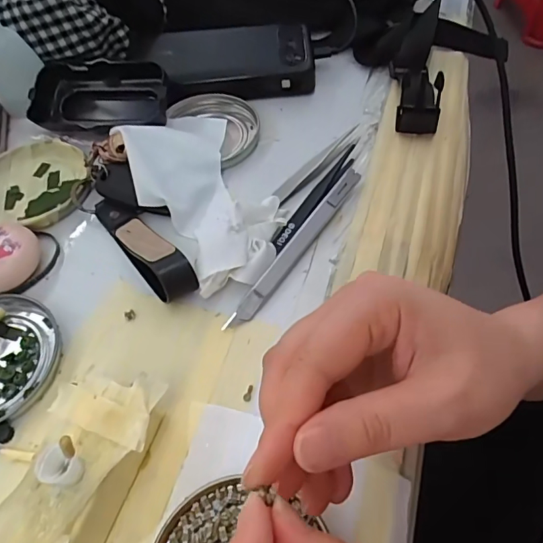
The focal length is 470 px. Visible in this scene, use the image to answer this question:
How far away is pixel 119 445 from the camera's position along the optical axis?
210 mm

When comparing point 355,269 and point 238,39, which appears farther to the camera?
point 238,39

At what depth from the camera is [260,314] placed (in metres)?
0.273

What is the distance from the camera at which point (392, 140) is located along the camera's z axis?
33.5 centimetres

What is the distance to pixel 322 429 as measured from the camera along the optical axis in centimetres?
15.7

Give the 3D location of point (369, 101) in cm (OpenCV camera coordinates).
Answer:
(8.1, -14.1, 37.7)

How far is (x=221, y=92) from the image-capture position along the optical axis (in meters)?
0.374

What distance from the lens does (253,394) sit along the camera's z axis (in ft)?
0.822

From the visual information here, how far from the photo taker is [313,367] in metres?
0.166

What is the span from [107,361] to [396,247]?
18.1cm

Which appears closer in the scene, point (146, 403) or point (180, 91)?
point (146, 403)

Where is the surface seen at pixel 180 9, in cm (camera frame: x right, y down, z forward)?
(-8.2, -23.7, 41.7)

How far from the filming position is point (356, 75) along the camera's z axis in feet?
1.292

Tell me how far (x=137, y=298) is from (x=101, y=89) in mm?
191

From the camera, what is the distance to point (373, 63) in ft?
1.317

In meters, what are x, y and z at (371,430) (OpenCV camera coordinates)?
(0.034, 0.053, 0.158)

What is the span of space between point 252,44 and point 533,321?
29.6 centimetres

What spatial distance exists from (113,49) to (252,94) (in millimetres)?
131

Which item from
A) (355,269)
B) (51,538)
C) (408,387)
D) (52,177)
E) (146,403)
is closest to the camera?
(408,387)

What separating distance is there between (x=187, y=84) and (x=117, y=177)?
0.107 metres

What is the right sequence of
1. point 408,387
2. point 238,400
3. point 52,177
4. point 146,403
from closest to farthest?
point 408,387 → point 146,403 → point 238,400 → point 52,177

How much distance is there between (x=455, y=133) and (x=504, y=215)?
2.413 feet
